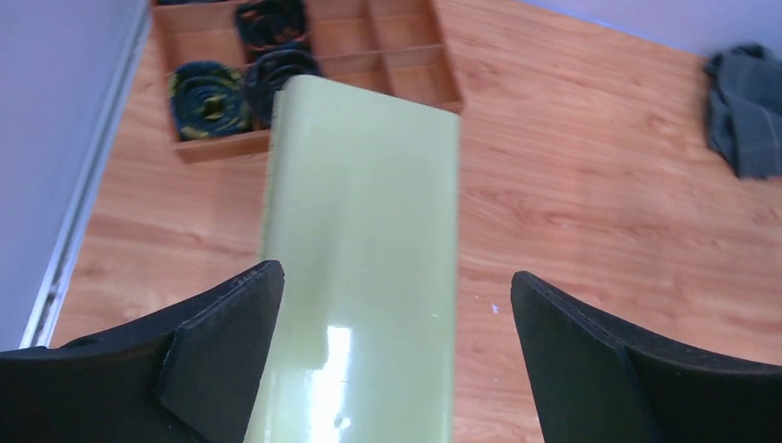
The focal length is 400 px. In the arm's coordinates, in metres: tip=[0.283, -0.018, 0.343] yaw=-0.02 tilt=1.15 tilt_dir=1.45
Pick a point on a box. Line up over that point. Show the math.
Box: at (369, 184)
Going straight down, the gripper lands at: (356, 302)
Offset right in the picture ≈ 0.005 m
Offset up in the picture ≈ 0.089 m
Picture right, in the arm's axes = (cos(yaw), sin(yaw)) = (cos(-0.02), sin(-0.02)) = (1.000, -0.020)
Picture up, in the arm's axes = (-sin(yaw), cos(yaw)) = (0.020, 1.000)
Move = offset right · picture right + offset up · picture up = 0.005 · (1.000, -0.020) + 0.089 · (0.020, 1.000) = (0.007, 0.089) m
Target = tip + move = (0.283, -0.018) + (0.007, 0.089) = (0.290, 0.071) m
Length of the move = √(0.007² + 0.089²) = 0.089 m
Lined up already (within 0.02 m)? 0.089 ≥ 0.02, so no
